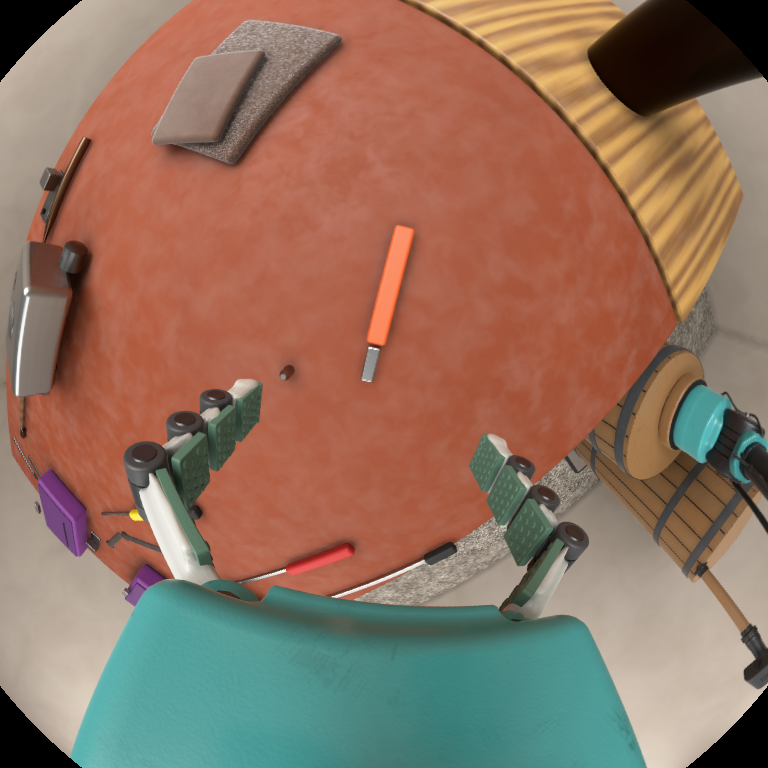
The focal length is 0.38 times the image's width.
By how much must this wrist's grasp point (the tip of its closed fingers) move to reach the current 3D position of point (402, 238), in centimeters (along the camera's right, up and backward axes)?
(2.9, 20.5, -18.9)

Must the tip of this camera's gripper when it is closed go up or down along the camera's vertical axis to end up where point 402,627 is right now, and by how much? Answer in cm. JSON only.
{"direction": "down", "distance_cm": 1.7}

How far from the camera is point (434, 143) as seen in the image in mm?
303

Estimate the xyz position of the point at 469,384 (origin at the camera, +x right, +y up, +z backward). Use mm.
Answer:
(125, -1, -419)

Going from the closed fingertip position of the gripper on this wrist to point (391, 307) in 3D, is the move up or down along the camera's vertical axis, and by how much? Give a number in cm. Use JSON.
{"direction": "up", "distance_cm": 12.0}

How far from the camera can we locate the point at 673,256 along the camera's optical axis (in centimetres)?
33.2

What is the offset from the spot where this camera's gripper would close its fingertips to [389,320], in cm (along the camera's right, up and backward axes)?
(1.3, 10.4, -22.5)

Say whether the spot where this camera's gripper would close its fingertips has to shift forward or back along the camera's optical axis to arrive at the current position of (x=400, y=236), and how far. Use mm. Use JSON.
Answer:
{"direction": "forward", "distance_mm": 189}

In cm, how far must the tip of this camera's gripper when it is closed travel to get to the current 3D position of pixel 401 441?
30.8

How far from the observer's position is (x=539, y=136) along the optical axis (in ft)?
0.95

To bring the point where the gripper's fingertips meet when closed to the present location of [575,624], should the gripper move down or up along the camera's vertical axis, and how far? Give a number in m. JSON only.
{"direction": "down", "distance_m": 0.023}

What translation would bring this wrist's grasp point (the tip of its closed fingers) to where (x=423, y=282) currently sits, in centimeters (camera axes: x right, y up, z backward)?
(5.8, 15.6, -22.2)

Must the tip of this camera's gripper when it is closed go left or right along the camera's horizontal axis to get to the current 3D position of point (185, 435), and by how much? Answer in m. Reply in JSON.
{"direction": "left", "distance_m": 0.059}

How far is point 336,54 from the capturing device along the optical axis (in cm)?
23.8

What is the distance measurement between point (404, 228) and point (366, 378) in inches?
8.11

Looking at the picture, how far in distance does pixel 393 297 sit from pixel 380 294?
0.02 m

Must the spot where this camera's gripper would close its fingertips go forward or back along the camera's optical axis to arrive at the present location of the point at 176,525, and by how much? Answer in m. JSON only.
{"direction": "back", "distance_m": 0.097}

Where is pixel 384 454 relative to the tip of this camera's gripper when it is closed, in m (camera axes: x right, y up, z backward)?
(0.007, -0.088, -0.306)

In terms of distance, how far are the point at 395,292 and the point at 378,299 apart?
23 millimetres

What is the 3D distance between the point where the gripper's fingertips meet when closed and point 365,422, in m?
0.29
